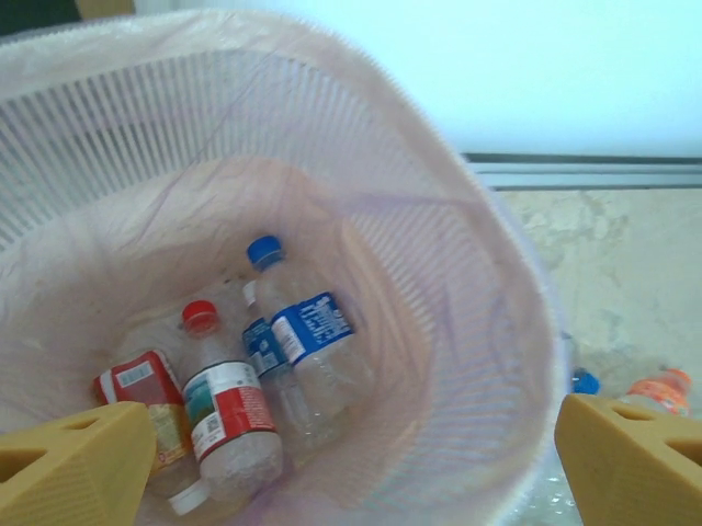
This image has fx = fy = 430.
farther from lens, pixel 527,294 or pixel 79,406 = pixel 79,406
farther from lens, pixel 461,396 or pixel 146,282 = pixel 146,282
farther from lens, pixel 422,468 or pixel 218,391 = pixel 218,391
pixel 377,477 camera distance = 22.3 centimetres
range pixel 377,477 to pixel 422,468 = 3.6 centimetres
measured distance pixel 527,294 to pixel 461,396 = 6.7 centimetres
